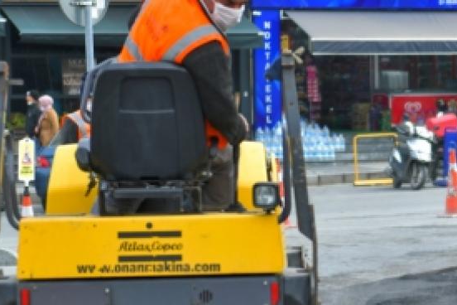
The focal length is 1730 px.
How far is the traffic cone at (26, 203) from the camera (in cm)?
1665.6
